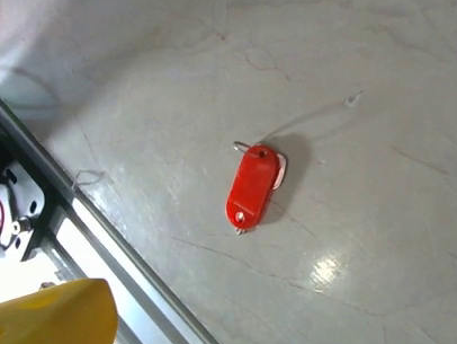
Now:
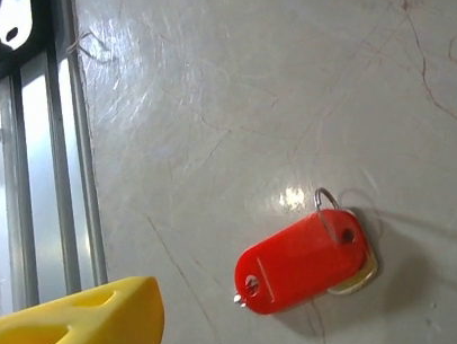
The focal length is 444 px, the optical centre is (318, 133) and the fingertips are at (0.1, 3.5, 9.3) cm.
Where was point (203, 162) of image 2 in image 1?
[181, 183]
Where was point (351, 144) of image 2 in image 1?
[240, 114]
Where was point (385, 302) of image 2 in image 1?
[299, 171]
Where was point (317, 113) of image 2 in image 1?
[217, 114]
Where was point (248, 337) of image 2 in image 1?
[256, 247]
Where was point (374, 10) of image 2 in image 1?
[211, 50]
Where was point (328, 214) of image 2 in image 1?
[248, 151]
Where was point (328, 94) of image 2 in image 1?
[216, 102]
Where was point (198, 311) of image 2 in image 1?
[226, 258]
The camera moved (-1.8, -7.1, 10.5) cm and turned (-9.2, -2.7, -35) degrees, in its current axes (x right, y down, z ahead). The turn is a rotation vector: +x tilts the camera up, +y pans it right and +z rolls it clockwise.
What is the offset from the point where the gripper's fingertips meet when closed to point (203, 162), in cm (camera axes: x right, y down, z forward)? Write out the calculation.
Match in image 1: (181, 183)
Lens distortion: small
With the camera's turn undone = (181, 183) rotated by (9.2, 2.7, 35) degrees = (219, 35)
Shift in y = 35 - 162 = -127 px
Pixels from centre = 35 - 133 = -98 px
Depth = (focal length · move down - pixels from centre · move ahead) / shift = (444 · (-7.1) - (-98) · 10.5) / (-127) = (-3152.4 - (-1029)) / (-127) = -2123.4 / (-127) = 16.7 cm
Right of the camera = (x - centre x) · depth / focal length = (203 - 318) · 16.7 / 444 = -4.3 cm
Down from the camera = (y - centre y) · depth / focal length = (162 - 133) · 16.7 / 444 = 1.1 cm
Offset = (right, down, depth) - fingertips = (-4.3, 1.1, 16.7) - (0.1, 3.5, 9.3) = (-4.4, -2.4, 7.4) cm
Between the fingers? no
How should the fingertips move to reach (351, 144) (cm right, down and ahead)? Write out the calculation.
Match in image 1: (240, 114)
Lens distortion: small
With the camera's turn undone = (240, 114) rotated by (9.2, 2.7, 35) degrees = (305, 10)
Shift in y = 10 - 144 = -134 px
Pixels from centre = 10 - 133 = -123 px
Depth = (focal length · move down - pixels from centre · move ahead) / shift = (444 · (-7.1) - (-123) · 10.5) / (-134) = (-3152.4 - (-1291.5)) / (-134) = -1860.9 / (-134) = 13.9 cm
Right of the camera = (x - centre x) · depth / focal length = (351 - 318) · 13.9 / 444 = 1.0 cm
Down from the camera = (y - centre y) · depth / focal length = (144 - 133) · 13.9 / 444 = 0.3 cm
Offset = (right, down, depth) - fingertips = (1.0, 0.3, 13.9) - (0.1, 3.5, 9.3) = (0.9, -3.2, 4.6) cm
Between the fingers? no
